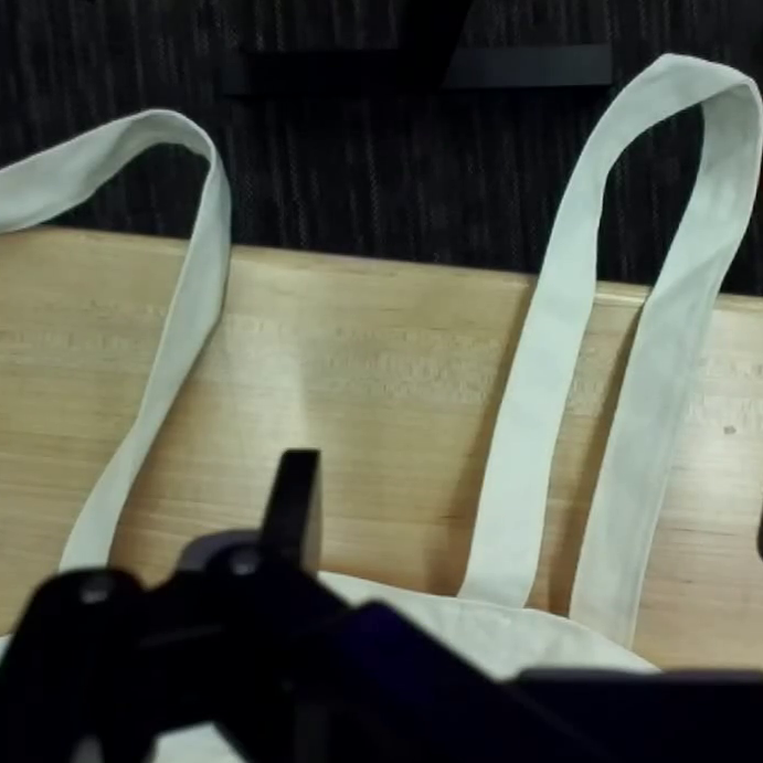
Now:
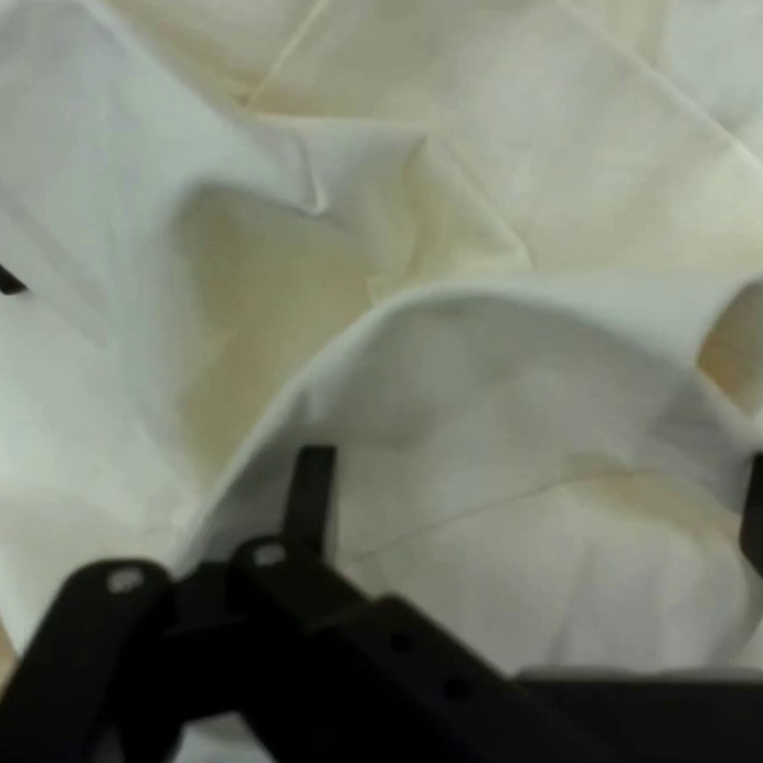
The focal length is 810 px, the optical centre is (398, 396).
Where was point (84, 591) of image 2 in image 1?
on the gripper
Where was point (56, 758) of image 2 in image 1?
on the gripper
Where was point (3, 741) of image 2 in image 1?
on the gripper
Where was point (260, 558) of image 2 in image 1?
on the gripper
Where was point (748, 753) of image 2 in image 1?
on the gripper
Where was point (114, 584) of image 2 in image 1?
on the gripper
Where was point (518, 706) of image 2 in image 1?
on the gripper
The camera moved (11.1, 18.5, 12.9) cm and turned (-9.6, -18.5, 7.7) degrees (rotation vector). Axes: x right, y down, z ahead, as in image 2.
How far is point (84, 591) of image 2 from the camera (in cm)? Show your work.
In image 1: it moves with the camera, so can't triangulate
Depth ≈ 10.3 cm
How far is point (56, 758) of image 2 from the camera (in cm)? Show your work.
In image 1: it moves with the camera, so can't triangulate
Depth ≈ 7.9 cm
